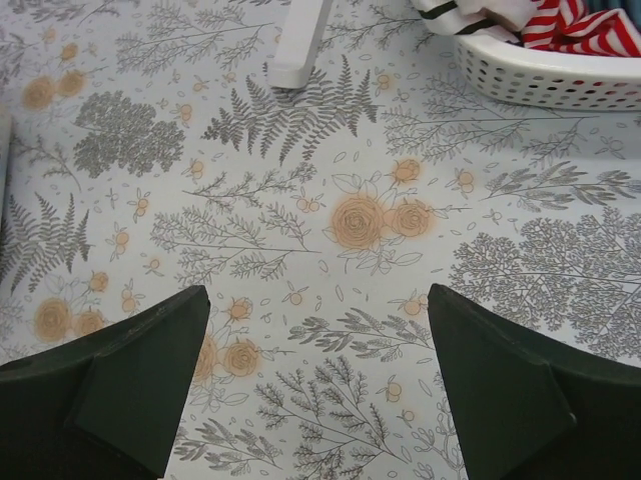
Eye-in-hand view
Q1. What lateral offset separates the red-and-white striped garment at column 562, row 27 from the gripper's fingertips, in centimeters?
A1. Right by 14.8 centimetres

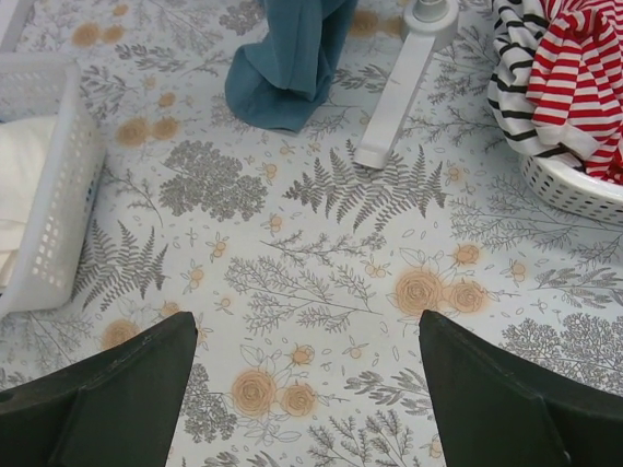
Q2. What lateral offset separates the red-and-white striped garment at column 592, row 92 from the gripper's fingertips, in centimeters?
A2. Right by 18.5 centimetres

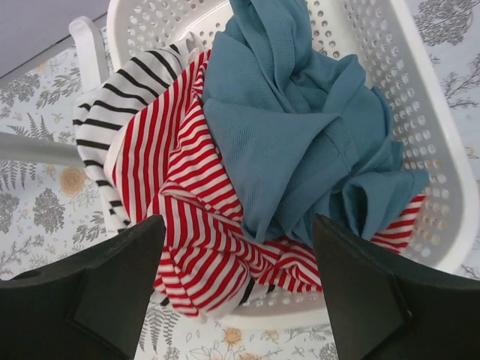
Q3. What lateral offset separates the red-and-white striped garment at column 166, row 169 from the gripper's fingertips, in centimeters?
A3. Left by 6.1 centimetres

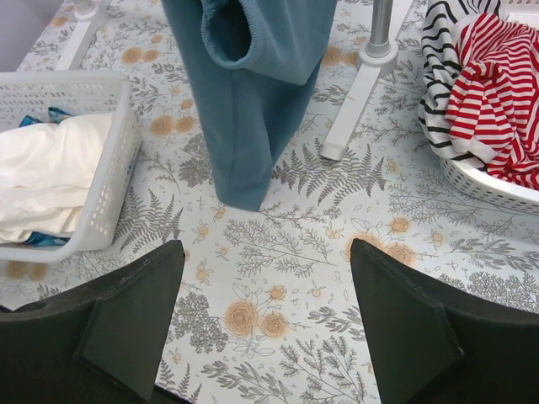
Q4. What lateral offset separates the red-and-white striped garment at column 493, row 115 from the gripper's fingertips, in centimeters?
A4. Right by 20.9 centimetres

